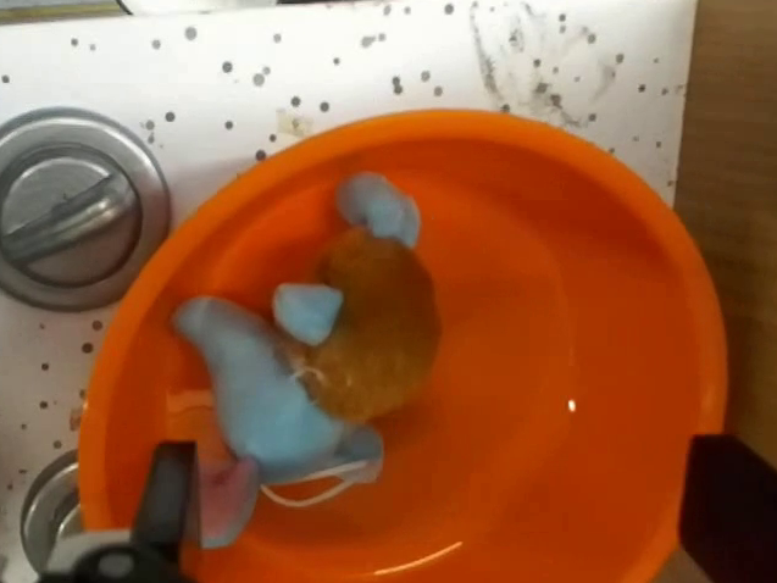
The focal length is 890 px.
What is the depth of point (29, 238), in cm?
24.3
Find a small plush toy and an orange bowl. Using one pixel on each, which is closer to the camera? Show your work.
Small plush toy: pixel (314, 373), depth ≈ 23.8 cm
Orange bowl: pixel (471, 562), depth ≈ 28.0 cm
Compare the depths: 23.8 < 28.0
Closer: small plush toy
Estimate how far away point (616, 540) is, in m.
0.25
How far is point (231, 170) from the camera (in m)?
0.25
